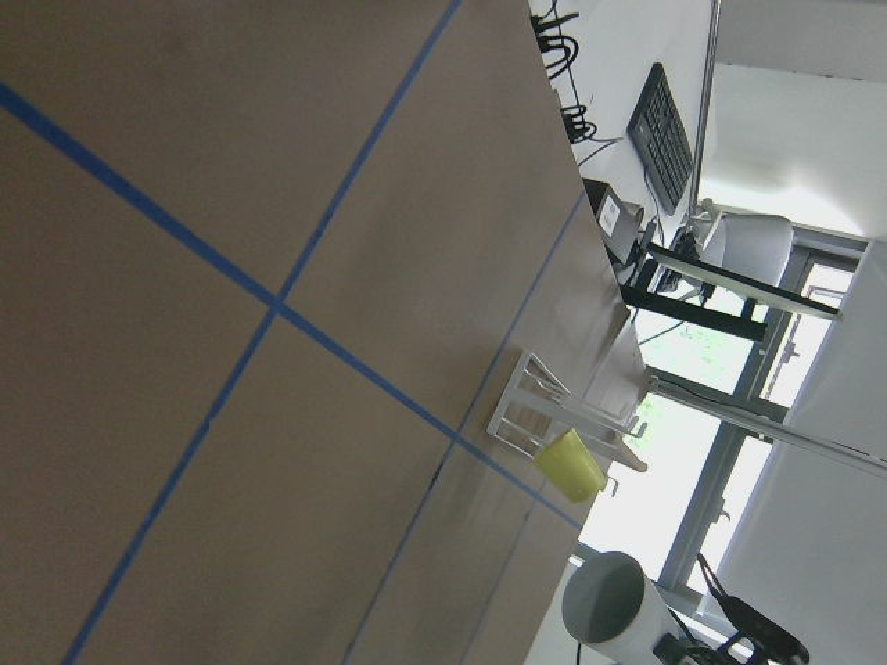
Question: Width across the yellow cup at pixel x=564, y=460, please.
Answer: Around 0.086 metres

